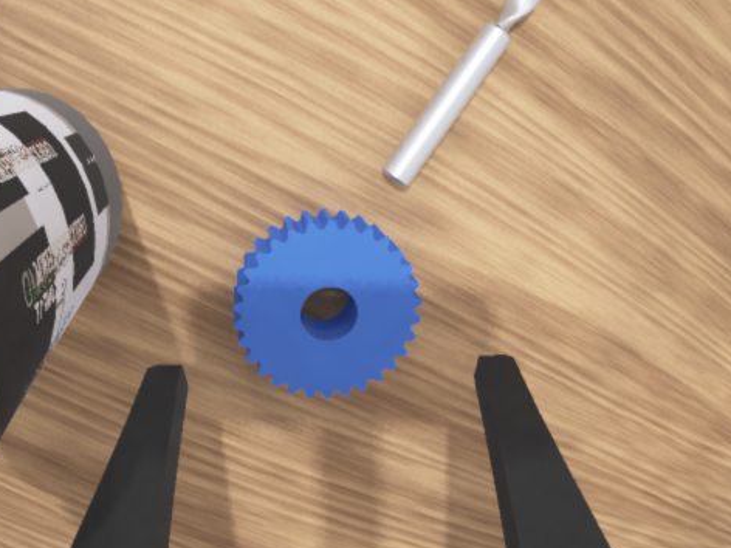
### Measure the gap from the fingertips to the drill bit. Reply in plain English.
Estimated at 74mm.

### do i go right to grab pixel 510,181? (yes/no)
Yes.

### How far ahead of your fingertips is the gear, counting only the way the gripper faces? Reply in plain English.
The gear: 19mm.

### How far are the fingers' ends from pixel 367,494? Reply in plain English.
About 67mm from pixel 367,494.

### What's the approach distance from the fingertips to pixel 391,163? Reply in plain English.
42mm along the approach axis.

